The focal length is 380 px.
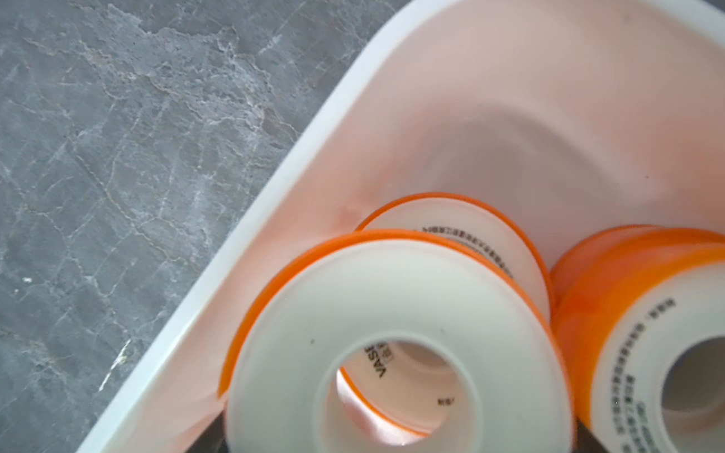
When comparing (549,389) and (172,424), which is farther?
(172,424)

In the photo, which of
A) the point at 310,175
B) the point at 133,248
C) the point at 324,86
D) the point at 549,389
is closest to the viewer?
the point at 549,389

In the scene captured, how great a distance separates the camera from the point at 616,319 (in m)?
0.084

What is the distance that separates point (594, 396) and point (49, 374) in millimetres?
224

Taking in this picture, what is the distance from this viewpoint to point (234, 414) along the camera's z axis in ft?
0.260

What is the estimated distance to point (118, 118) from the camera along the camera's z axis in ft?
0.596

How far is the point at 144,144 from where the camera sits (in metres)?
0.178

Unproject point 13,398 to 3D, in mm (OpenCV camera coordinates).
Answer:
(-160, 73, 194)

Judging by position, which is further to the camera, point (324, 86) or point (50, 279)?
point (50, 279)

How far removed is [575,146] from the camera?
126 millimetres

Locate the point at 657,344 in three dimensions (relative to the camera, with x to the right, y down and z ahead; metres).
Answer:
(0.068, 0.025, 0.082)

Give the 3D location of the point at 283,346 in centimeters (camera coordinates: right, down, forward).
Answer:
(-1.5, 2.2, 7.9)

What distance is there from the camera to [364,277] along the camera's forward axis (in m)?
0.076

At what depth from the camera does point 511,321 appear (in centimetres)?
7.1

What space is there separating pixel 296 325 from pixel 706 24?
0.335 ft

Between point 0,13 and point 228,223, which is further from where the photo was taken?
point 0,13

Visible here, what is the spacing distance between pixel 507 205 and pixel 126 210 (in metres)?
0.167

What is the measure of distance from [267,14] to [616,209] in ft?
0.523

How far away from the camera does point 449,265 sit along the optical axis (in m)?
0.073

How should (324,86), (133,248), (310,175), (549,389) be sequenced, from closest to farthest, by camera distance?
(549,389)
(310,175)
(324,86)
(133,248)

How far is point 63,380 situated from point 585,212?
23.4cm

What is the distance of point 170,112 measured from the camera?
0.175 m

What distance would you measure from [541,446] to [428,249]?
4.0 cm
